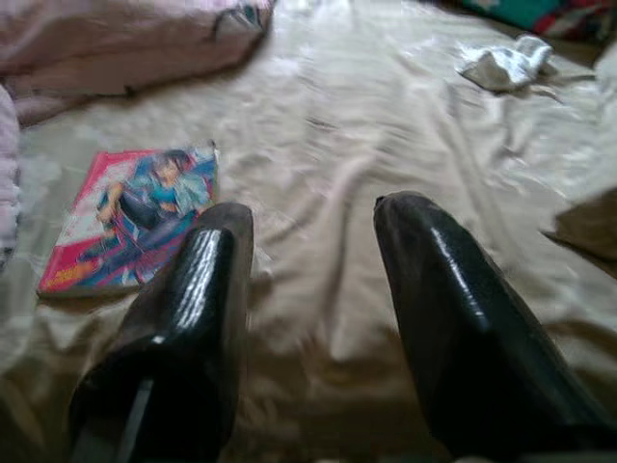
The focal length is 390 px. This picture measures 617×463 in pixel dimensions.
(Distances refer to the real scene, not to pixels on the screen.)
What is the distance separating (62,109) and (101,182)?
0.155 meters

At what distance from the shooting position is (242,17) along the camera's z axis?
1.812 feet

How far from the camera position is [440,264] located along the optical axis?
0.066m

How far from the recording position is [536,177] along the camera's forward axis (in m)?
0.427

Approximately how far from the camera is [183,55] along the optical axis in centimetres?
50.4

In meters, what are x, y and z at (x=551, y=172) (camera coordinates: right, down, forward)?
(0.278, -0.062, 0.435)

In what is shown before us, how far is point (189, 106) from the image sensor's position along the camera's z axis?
477 millimetres

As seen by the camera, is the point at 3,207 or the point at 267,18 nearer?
the point at 3,207

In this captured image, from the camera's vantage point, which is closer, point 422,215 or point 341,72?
point 422,215

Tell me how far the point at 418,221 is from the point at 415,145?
0.397m

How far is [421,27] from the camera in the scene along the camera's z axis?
688 mm

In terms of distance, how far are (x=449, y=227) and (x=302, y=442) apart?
0.933 ft

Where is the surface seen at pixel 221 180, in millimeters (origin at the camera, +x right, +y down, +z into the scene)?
(-85, -45, 381)

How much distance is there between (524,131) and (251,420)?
1.522 feet

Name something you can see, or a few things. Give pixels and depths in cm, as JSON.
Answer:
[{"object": "comic book", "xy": [130, 231], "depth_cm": 32.2}, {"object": "small crumpled white cloth", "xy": [507, 64], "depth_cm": 57.9}]

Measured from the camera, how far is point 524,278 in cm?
32.2

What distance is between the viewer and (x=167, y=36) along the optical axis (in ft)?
1.598

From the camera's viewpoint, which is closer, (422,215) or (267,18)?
(422,215)
